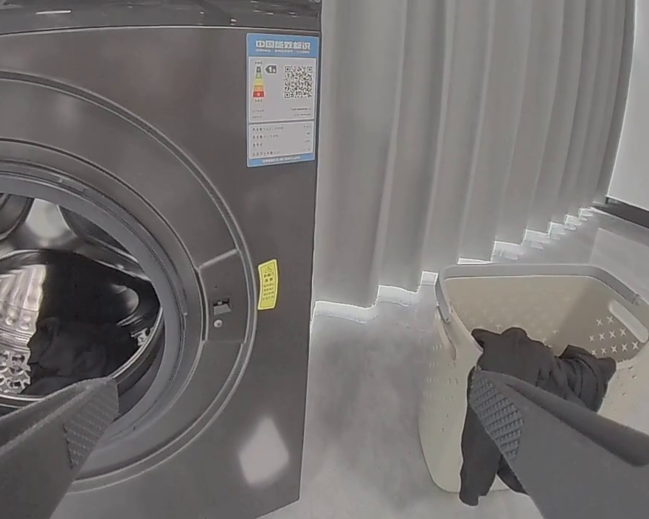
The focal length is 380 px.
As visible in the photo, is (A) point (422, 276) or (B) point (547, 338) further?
(A) point (422, 276)

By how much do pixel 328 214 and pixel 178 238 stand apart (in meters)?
0.707

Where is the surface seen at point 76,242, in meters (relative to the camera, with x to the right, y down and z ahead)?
(-0.383, -0.014, 0.524)

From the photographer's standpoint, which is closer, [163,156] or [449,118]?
[163,156]

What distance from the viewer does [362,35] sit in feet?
2.558

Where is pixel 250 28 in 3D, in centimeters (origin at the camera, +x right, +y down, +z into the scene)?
(-5.4, -17.4, 25.2)

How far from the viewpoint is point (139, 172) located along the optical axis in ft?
0.885

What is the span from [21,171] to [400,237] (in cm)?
100.3

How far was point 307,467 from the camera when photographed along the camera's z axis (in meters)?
0.695

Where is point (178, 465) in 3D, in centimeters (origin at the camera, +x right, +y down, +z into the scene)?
(-17.0, 25.8, 42.9)

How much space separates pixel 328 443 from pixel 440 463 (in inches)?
8.63

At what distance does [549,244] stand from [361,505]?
4.661 ft

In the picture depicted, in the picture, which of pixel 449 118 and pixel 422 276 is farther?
pixel 422 276

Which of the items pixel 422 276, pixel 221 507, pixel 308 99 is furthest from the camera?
pixel 422 276

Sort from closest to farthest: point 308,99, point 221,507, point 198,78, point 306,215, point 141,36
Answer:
point 141,36 < point 198,78 < point 308,99 < point 306,215 < point 221,507

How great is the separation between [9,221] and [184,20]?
1.461 ft

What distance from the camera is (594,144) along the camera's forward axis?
5.407 feet

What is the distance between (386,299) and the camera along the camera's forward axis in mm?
1209

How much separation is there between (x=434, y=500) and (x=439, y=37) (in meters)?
1.019

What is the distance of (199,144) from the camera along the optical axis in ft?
0.908

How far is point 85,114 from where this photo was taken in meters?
0.226

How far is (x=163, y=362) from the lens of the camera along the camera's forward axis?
35.9 cm

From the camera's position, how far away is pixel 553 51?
114.4 cm
